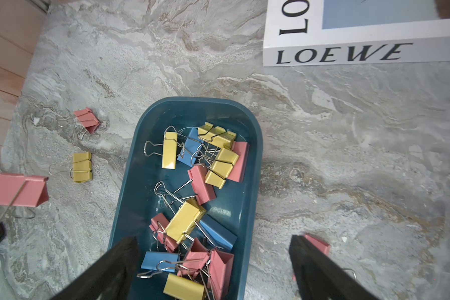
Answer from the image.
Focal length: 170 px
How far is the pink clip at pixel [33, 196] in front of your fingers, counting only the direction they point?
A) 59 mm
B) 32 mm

A

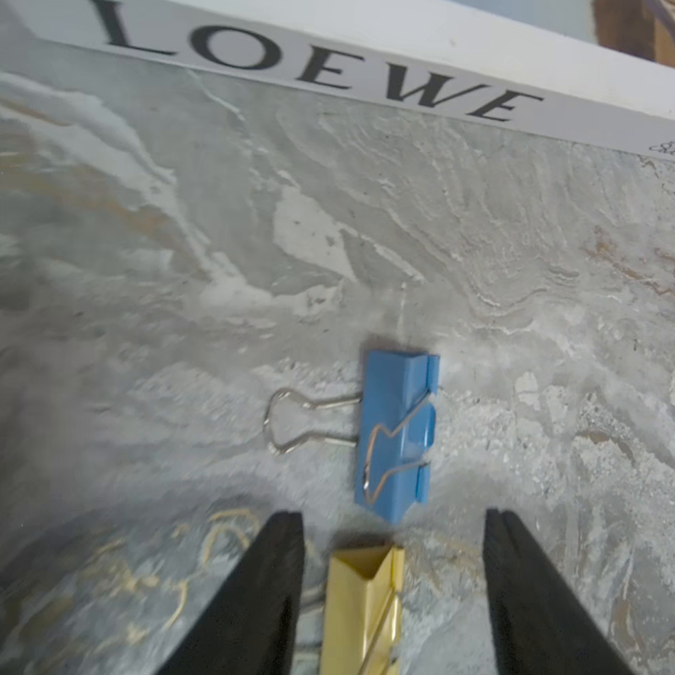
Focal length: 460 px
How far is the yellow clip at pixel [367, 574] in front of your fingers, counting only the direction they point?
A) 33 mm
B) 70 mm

A

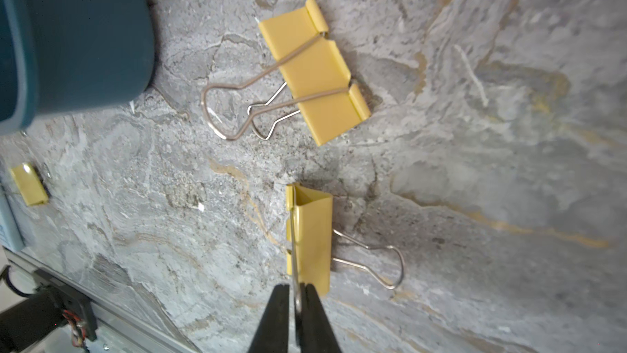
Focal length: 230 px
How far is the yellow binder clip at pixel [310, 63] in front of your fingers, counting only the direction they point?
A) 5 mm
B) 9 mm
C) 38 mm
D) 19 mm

C

